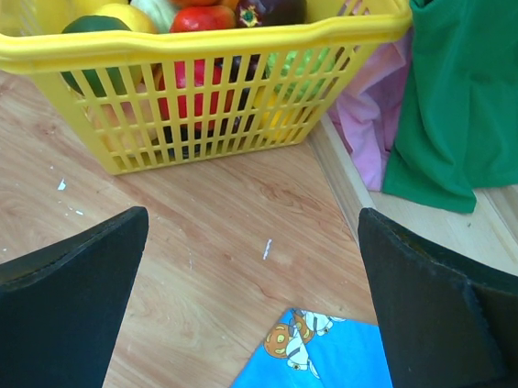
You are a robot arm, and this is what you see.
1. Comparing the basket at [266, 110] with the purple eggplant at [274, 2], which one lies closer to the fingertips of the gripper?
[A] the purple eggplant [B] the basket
B
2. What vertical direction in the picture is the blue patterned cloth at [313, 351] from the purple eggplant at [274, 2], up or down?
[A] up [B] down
B
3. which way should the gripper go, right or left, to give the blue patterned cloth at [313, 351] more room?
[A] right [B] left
B
